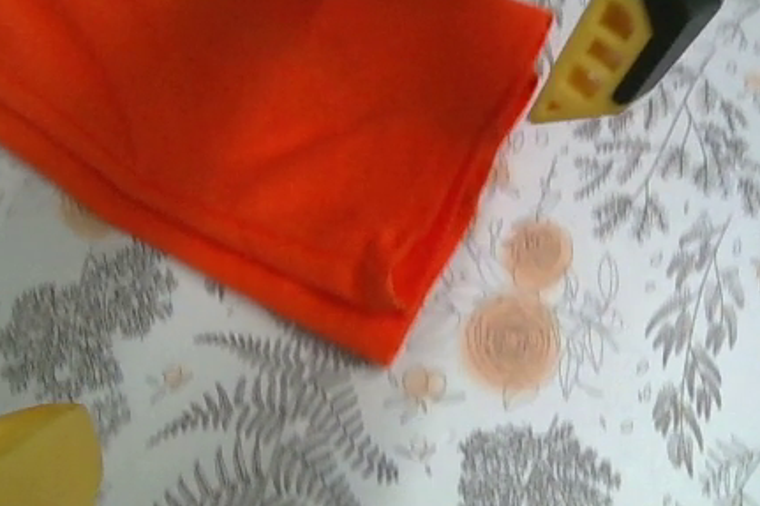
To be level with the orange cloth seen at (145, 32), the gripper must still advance 26.0 cm.
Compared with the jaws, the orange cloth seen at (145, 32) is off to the left.
